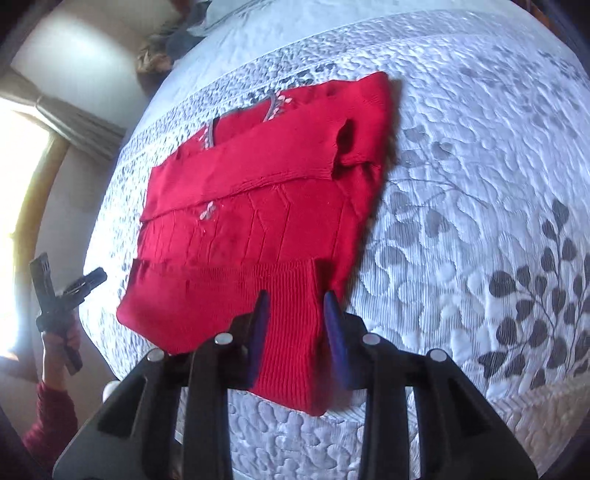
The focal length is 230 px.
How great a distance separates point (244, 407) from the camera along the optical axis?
0.19 m

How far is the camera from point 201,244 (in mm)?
290

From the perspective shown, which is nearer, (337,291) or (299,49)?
(337,291)

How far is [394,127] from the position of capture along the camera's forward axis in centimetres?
20.5

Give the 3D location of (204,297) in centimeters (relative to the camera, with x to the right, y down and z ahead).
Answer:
(-11.0, 6.6, 25.4)

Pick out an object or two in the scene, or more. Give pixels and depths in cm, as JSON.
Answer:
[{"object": "ribbed hem", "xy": [236, 295], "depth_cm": 23.4}, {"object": "pale quilted bedspread", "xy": [479, 185], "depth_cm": 14.1}]

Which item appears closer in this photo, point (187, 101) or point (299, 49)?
point (299, 49)

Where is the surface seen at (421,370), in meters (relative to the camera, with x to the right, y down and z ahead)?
(0.045, 0.046, 0.063)

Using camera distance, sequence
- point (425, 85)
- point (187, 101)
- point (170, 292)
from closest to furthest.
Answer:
point (425, 85)
point (170, 292)
point (187, 101)

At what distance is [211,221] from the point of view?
297 mm

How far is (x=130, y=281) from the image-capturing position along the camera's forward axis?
35.1 centimetres

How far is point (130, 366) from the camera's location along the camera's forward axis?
0.998 ft

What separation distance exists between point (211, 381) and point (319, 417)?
0.16 meters

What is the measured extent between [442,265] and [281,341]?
146mm

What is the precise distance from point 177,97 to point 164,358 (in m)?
0.86

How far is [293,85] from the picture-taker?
327 mm

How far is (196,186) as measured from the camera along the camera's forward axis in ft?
1.09

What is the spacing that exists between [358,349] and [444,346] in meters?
0.11
